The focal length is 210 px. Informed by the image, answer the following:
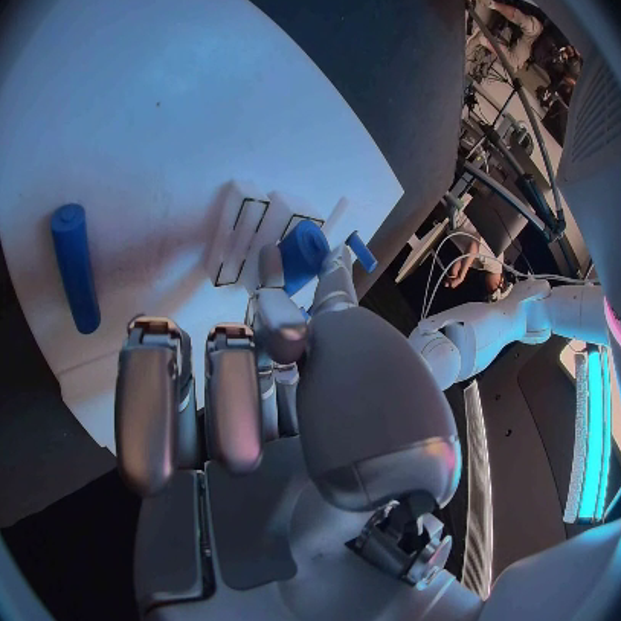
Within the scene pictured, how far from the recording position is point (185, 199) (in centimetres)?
8.3

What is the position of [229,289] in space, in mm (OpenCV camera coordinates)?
(-66, -14, 159)

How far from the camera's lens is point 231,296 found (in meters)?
0.168

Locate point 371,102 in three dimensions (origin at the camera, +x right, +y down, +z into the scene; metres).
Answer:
(0.045, -0.123, 0.119)

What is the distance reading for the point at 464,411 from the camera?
6.953ft

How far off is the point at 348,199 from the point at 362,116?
0.071 meters

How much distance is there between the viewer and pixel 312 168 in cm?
13.0

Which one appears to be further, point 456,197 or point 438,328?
point 456,197

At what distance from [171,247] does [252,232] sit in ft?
0.157

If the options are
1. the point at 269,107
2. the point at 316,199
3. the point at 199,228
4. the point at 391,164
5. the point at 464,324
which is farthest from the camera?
the point at 464,324

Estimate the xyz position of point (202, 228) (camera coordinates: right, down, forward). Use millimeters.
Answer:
(-61, -37, 102)

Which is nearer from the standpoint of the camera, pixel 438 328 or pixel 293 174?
pixel 293 174

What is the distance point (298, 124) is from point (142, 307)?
0.418ft

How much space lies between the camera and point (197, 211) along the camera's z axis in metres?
0.093

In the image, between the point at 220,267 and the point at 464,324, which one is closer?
the point at 220,267

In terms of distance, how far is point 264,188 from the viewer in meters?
0.115

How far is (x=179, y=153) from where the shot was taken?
6.7cm

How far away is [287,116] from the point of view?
0.090m

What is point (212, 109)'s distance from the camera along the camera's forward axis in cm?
6.4

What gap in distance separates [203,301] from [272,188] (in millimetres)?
84

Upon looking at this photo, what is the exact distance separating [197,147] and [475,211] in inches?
65.90

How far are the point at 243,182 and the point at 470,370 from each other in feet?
1.398

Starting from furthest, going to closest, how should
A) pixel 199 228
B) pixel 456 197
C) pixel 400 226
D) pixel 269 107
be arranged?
pixel 456 197 > pixel 400 226 > pixel 199 228 > pixel 269 107
